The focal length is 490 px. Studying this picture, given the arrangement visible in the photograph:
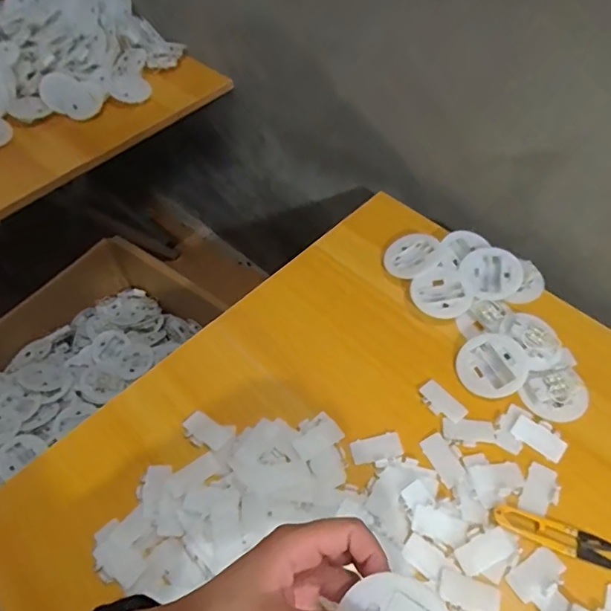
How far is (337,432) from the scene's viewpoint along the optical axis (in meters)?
0.468

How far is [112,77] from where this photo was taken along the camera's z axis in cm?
81.3

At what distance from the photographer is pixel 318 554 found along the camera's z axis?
287 mm

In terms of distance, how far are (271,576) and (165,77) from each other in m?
0.836

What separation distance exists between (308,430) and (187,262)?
862mm

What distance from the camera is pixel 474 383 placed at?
49.6cm

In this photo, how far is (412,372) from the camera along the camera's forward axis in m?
0.509

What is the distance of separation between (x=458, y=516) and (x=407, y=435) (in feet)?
0.270

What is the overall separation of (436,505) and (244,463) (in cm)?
17.6

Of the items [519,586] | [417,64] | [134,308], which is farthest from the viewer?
[134,308]

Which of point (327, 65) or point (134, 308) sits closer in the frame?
point (327, 65)

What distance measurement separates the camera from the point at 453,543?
414mm

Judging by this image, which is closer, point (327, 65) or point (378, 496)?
point (378, 496)

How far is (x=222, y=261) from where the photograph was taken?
49.50 inches

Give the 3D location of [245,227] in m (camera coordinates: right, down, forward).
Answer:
(-0.146, -0.189, 1.188)

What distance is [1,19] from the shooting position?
0.846 metres

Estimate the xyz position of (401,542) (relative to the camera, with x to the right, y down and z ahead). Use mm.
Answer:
(81, 201, 413)

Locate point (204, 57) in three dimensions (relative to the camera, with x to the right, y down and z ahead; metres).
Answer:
(-0.183, -0.451, 0.887)

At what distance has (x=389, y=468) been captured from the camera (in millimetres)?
451

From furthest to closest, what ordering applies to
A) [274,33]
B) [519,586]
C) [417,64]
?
[274,33] > [417,64] > [519,586]

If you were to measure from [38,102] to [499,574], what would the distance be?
0.873 meters

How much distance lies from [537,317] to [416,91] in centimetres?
35.3

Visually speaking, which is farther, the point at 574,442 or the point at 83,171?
the point at 83,171
